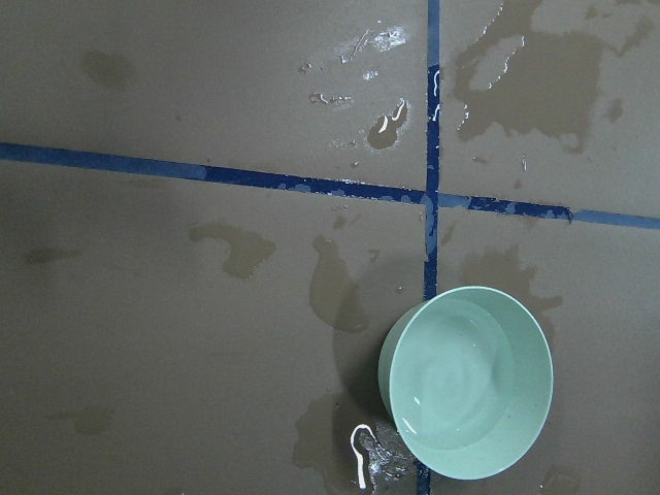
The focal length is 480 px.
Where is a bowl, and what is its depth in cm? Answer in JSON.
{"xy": [466, 361], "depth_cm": 34.1}
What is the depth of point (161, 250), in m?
0.293
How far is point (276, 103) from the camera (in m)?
0.320
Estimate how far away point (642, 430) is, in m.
0.396
